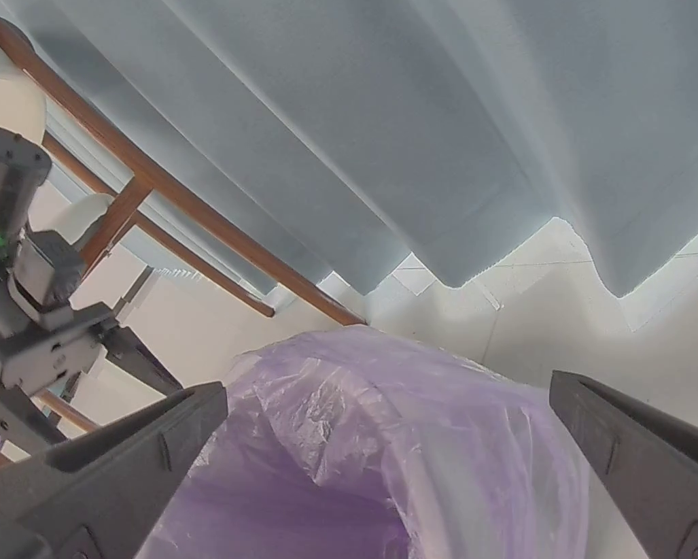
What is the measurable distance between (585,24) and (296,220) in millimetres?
435

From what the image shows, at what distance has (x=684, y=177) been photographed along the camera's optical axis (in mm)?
202

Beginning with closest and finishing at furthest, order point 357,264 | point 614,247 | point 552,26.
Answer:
point 552,26 < point 614,247 < point 357,264

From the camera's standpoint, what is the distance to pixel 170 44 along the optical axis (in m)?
0.343

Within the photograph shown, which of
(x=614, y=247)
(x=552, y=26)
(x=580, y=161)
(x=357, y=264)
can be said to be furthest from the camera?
(x=357, y=264)

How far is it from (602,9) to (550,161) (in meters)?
0.105

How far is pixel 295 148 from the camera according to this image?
43.9cm

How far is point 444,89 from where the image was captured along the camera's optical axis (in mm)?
288

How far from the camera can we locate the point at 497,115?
298 mm

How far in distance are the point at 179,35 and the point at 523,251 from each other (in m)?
0.516

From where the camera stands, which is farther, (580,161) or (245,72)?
(245,72)

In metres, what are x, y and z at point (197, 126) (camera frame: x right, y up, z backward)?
(-0.199, 0.187, -0.409)

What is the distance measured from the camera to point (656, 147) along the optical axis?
0.614ft

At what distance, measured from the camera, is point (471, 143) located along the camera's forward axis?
12.79 inches

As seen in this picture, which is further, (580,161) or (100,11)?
(100,11)

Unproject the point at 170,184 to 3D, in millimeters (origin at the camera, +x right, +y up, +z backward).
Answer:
(-262, 129, -475)

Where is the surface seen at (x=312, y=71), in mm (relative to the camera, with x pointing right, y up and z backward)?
(-36, 182, -278)

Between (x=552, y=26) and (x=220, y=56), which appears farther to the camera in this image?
(x=220, y=56)

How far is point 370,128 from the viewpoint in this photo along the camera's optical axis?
31.7 centimetres

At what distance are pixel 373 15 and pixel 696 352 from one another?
1.337 ft

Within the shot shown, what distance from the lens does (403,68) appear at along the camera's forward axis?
27.7cm

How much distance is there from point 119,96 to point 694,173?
76.9cm

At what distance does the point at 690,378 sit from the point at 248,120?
54.1 cm
